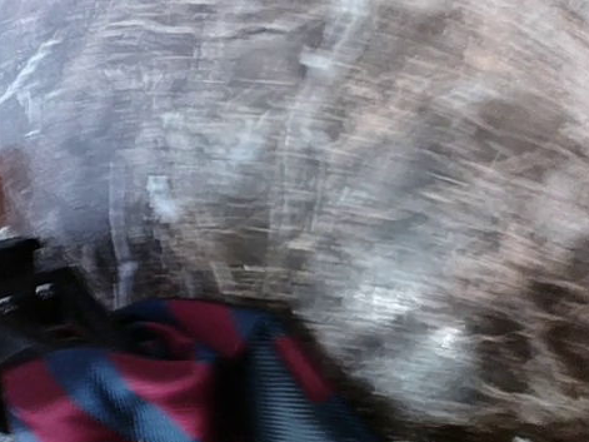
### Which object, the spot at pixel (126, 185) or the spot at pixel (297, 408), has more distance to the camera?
the spot at pixel (126, 185)

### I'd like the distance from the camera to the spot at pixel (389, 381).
9.5 cm

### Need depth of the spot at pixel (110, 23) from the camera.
15.5 cm

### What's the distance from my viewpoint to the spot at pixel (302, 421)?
10.6 cm

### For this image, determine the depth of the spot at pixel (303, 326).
11.0 cm

